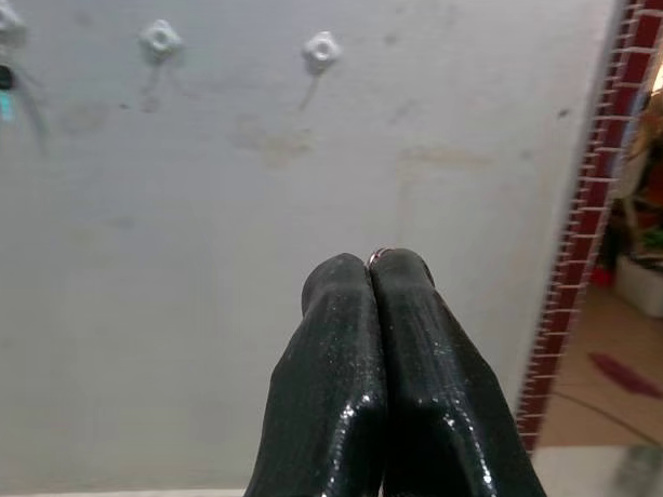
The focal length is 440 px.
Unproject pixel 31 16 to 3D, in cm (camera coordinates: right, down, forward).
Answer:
(-42.3, -32.7, 60.8)

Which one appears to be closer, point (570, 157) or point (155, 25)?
point (155, 25)

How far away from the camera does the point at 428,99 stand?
2.303 feet

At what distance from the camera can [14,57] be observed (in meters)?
0.622

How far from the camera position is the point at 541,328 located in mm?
856

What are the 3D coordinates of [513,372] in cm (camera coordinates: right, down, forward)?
(37.3, 25.4, 90.1)

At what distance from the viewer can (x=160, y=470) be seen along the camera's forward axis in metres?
0.901

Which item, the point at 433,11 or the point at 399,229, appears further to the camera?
the point at 399,229

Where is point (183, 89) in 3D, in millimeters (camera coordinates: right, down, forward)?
(-227, -244, 661)

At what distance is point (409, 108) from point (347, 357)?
2.282ft

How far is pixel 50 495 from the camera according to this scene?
0.900 m

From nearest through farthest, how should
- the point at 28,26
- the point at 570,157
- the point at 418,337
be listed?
1. the point at 418,337
2. the point at 28,26
3. the point at 570,157

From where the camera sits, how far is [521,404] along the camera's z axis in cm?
90.2

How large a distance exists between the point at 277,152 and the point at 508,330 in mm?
568

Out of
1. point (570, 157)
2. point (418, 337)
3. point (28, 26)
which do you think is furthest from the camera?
point (570, 157)

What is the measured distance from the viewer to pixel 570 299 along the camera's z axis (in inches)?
33.02

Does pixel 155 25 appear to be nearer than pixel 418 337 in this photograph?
No

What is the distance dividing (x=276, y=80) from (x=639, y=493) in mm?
1260

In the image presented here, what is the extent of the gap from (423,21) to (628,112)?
38.9 centimetres

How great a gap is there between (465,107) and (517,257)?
0.305 metres

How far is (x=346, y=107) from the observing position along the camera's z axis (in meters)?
0.691

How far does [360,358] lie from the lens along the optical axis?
0.203 feet

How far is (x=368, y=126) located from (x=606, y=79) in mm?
406
